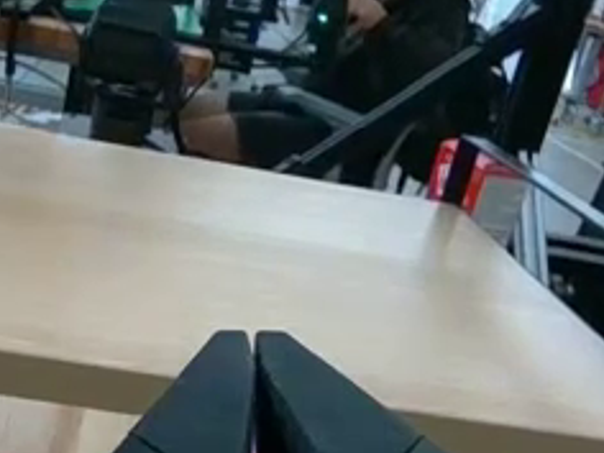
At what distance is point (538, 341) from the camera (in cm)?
27.2

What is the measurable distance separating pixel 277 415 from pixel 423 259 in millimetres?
246

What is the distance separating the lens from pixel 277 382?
8.8cm

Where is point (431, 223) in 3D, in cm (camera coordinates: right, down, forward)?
(5.6, -0.1, 38.0)

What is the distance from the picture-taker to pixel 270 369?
0.092m

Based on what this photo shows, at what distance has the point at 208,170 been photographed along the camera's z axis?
374mm

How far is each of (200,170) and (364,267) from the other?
0.105 meters

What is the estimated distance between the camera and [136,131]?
73.3cm

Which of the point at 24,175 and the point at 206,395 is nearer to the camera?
the point at 206,395

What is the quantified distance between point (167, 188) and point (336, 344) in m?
0.129

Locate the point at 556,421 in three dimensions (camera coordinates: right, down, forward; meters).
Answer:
(0.064, 0.050, 0.223)

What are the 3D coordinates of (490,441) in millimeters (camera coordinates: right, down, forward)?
(46, 53, 213)

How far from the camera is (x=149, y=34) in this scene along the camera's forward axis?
0.701 meters

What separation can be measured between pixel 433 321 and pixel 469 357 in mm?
23

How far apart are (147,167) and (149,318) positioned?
14.8cm

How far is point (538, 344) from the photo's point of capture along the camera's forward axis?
270 mm

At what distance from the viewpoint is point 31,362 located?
0.183 metres

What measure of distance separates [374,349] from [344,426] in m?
0.161

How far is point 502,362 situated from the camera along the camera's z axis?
250 mm

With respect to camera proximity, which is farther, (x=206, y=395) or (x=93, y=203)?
(x=93, y=203)
